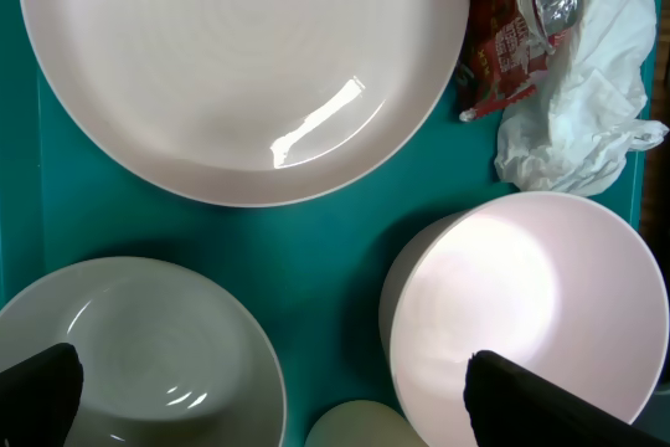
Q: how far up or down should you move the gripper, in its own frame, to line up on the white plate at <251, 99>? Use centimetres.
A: up by 4.2
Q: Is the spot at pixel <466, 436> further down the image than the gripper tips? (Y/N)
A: Y
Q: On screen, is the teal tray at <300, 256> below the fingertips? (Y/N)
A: N
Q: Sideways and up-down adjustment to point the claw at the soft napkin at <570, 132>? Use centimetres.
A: right by 12.9 and up by 3.2
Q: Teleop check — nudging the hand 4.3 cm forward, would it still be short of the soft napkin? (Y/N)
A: Y
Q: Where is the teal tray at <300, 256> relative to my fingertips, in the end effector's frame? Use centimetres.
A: right by 1.3, down by 2.8 and forward by 10.0
